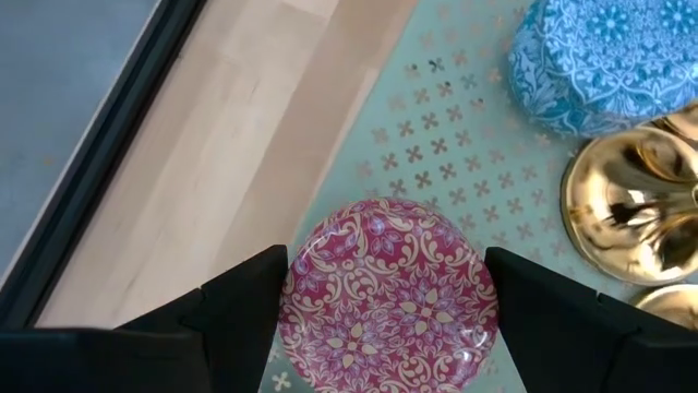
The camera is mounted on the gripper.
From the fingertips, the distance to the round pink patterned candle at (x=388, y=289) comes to 1.4 cm.
